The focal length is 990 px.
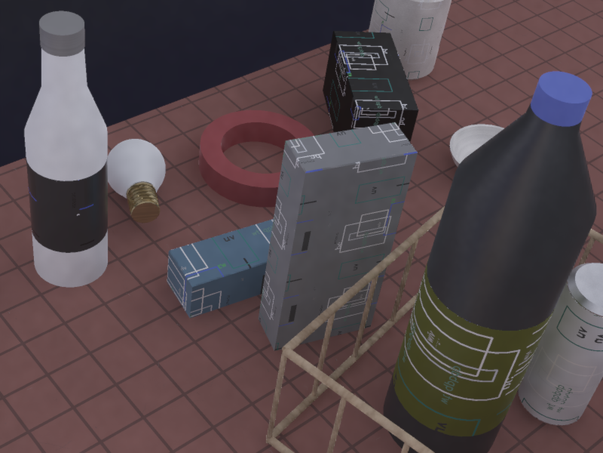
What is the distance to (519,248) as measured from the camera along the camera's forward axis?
22.73 inches

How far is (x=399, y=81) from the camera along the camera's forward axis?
0.954 meters

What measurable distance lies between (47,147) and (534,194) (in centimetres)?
35.0

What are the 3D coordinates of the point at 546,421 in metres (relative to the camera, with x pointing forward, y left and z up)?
(0.766, -0.189, -0.150)

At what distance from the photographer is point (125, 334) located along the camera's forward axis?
2.565ft

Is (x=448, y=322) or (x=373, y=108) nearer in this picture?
(x=448, y=322)

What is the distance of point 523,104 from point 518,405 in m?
0.415

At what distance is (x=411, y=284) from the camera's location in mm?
864

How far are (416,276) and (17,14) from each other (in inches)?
25.79

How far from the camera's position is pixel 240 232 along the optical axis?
32.54 inches

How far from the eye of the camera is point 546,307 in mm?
623

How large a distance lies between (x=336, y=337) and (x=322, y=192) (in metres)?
0.171

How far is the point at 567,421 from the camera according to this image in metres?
0.765

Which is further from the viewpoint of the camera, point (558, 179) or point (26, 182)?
point (26, 182)

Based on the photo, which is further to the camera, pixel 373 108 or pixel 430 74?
pixel 430 74

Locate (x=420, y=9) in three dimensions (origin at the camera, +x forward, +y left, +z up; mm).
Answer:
(1021, -122, 223)

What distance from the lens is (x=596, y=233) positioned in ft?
2.557

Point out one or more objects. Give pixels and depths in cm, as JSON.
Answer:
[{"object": "bottle", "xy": [66, 161], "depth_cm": 71.9}, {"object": "box", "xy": [332, 227], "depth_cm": 71.3}]
